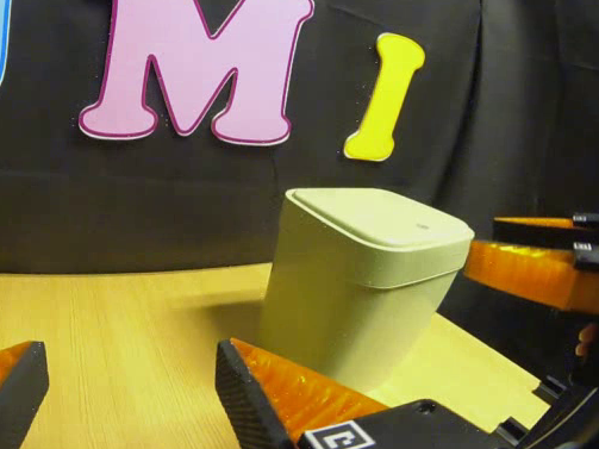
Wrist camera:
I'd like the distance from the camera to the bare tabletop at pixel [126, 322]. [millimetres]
544 millimeters
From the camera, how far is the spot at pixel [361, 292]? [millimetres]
383 millimeters
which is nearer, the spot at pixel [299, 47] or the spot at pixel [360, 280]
the spot at pixel [360, 280]
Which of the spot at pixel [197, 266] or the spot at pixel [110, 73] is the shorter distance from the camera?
the spot at pixel [110, 73]
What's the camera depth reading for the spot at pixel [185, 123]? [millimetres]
528 millimeters
